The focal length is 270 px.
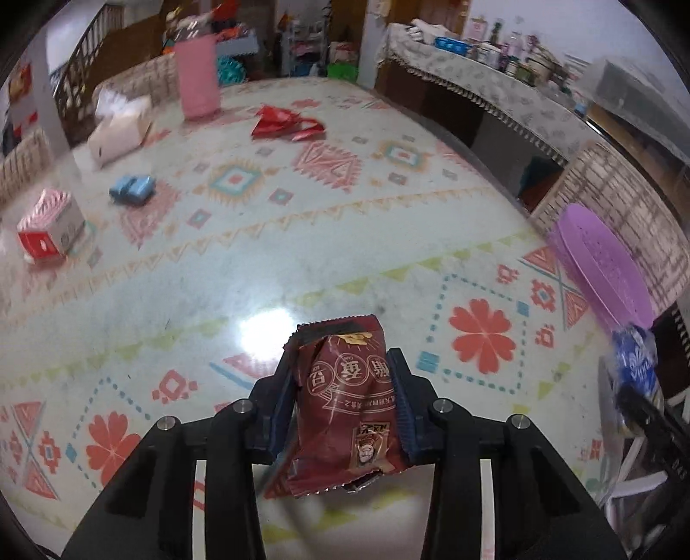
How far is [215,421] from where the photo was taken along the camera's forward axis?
6.3cm

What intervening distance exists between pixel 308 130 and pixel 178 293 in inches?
9.34

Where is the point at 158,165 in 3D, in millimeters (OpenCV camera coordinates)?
(-225, -148, 239)

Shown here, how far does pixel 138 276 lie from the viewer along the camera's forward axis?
0.508 feet

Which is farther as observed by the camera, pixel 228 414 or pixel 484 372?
pixel 484 372

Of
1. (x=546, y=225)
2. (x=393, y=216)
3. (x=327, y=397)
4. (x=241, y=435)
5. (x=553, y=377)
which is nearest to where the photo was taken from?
(x=241, y=435)

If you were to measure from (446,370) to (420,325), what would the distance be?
0.105ft

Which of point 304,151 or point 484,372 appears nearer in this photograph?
point 484,372

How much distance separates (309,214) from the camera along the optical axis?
0.659ft

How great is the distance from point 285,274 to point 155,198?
0.571 feet

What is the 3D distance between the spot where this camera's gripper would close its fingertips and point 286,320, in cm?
4.1

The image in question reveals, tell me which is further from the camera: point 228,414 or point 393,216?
point 393,216

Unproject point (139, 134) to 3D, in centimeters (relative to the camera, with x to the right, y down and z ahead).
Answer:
(-30.6, -22.8, 25.8)

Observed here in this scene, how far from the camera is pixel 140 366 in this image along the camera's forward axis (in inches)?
4.76

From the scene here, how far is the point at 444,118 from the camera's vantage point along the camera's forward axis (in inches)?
49.02

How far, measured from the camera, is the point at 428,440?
0.204ft

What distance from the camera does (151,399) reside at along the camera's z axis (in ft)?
0.367

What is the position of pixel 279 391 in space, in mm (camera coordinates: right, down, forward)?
(-21, 35, 81)

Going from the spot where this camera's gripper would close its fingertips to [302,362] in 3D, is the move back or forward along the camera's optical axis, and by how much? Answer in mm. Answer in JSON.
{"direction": "back", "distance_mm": 35}

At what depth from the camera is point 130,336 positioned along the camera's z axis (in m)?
0.130

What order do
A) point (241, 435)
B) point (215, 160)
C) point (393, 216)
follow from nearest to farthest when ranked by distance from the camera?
point (241, 435), point (393, 216), point (215, 160)

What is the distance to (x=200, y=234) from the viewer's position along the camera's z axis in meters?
0.181

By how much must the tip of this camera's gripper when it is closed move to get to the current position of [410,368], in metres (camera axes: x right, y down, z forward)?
(0.038, 0.011, 0.010)

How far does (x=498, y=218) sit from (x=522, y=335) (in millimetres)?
131

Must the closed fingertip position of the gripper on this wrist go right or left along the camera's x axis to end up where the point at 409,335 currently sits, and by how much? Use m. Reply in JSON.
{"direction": "right", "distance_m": 0.039}

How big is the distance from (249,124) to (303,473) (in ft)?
1.270

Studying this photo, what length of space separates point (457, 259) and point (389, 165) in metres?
0.133
